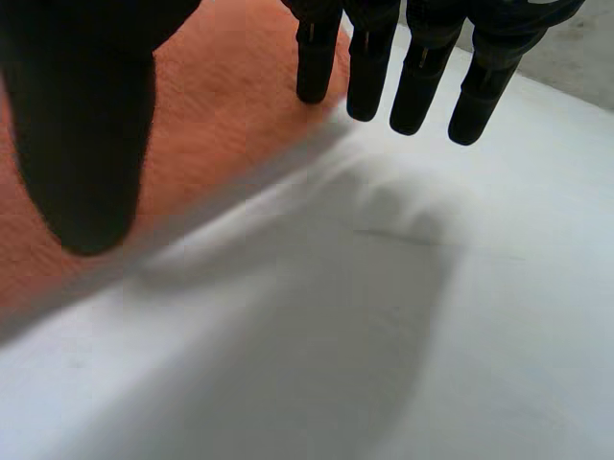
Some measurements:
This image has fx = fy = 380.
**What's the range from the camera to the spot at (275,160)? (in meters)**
0.201 meters

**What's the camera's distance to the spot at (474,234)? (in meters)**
0.193 meters

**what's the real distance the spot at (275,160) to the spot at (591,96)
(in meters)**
0.526 meters

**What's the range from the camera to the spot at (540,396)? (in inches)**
5.1 inches

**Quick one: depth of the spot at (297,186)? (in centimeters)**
18.9 centimeters

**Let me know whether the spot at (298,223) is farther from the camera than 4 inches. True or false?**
true

